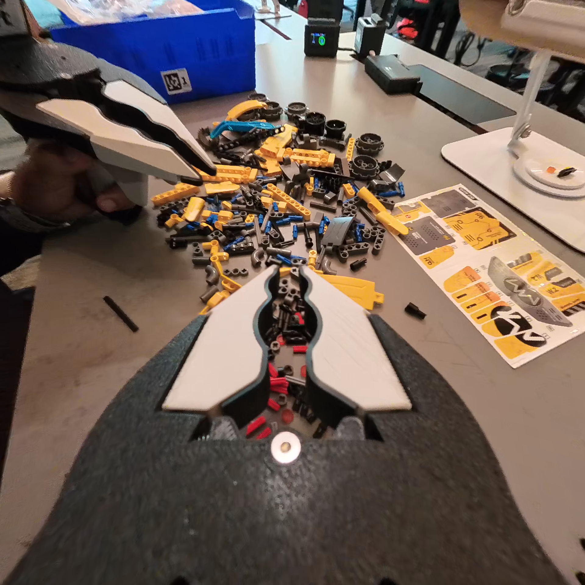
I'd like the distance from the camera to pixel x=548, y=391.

In camera coordinates, pixel x=548, y=391 has a depth of 0.174 m.

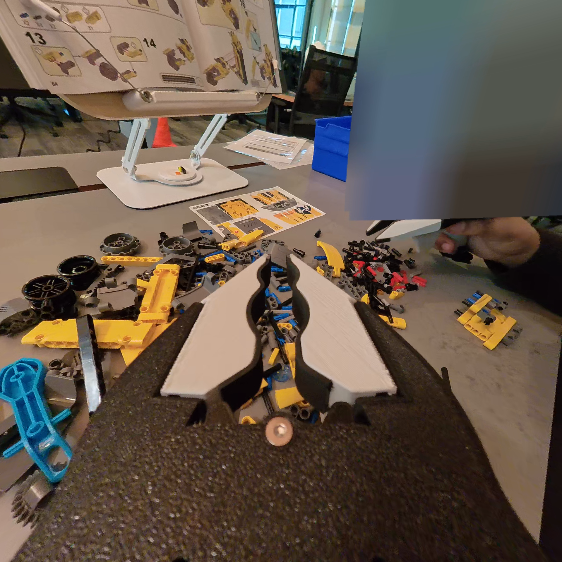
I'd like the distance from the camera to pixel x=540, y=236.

In camera coordinates, pixel x=540, y=236 has a depth of 0.280 m.

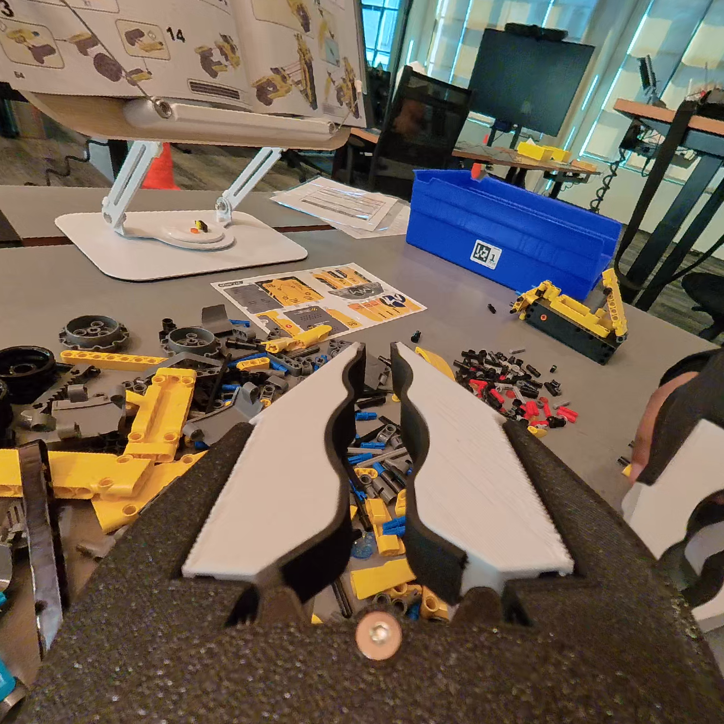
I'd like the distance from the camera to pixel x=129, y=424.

In camera coordinates, pixel x=129, y=424 has a depth of 0.231 m.

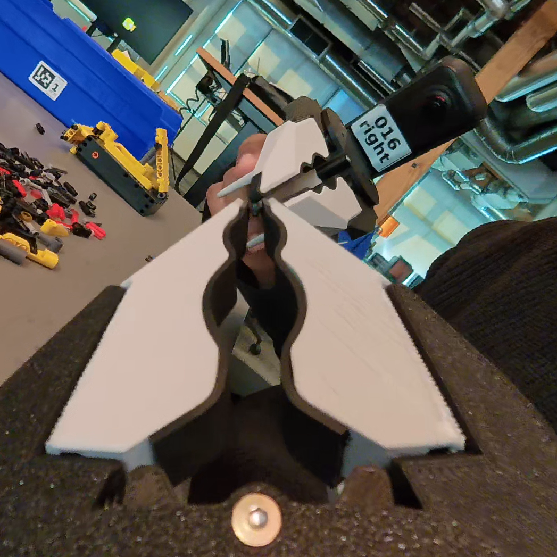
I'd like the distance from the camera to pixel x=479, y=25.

In camera coordinates, pixel x=479, y=25 has a depth of 2.991 m.

